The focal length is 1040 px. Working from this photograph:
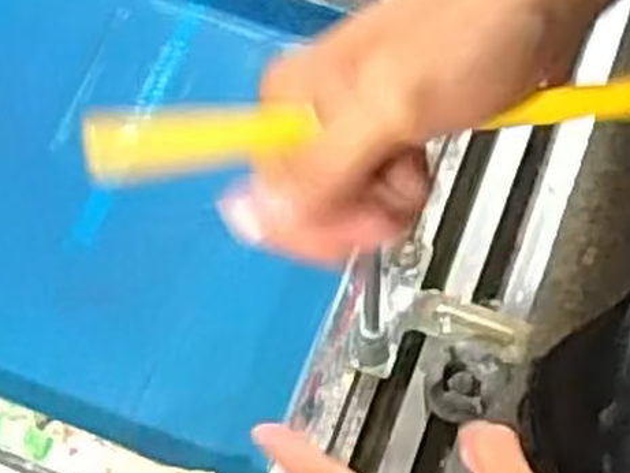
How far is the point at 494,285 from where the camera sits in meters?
0.601

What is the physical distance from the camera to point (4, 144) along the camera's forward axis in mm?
663

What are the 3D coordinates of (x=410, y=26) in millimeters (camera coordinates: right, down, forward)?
(28, -61, 306)

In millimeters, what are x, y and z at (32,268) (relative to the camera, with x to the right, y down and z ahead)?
(-174, 20, 637)

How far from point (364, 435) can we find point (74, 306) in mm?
195

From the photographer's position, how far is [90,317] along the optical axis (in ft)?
2.056

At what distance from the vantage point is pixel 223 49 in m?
0.673

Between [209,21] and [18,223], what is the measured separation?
180mm

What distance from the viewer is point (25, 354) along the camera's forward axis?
2.008 feet

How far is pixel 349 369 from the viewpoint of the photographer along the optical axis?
57.8 centimetres

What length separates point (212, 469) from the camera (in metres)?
0.569

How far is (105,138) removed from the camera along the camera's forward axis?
12.53 inches

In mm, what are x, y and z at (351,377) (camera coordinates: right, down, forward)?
(20, 79, 576)

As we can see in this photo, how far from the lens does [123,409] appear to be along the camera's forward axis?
598mm
